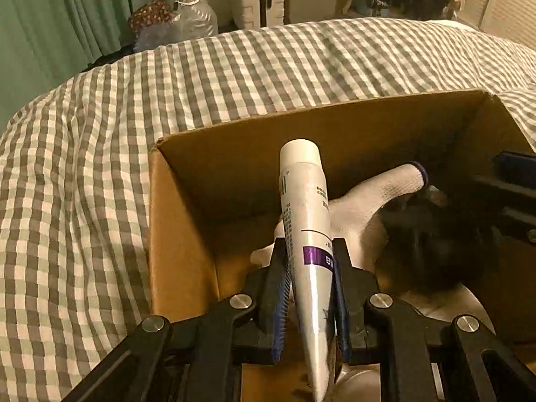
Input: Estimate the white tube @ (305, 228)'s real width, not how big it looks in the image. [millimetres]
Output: About 14 millimetres.
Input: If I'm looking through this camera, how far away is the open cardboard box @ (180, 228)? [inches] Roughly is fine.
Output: Estimated at 6 inches.
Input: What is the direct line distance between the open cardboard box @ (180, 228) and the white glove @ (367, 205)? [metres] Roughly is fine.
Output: That's roughly 0.11 metres.
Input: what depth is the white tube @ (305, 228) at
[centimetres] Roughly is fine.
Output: 10 centimetres from the camera.
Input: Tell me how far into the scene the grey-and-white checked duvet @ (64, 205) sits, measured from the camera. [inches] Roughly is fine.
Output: Maybe 7 inches.
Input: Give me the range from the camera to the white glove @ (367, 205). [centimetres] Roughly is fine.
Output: Roughly 17 centimetres.
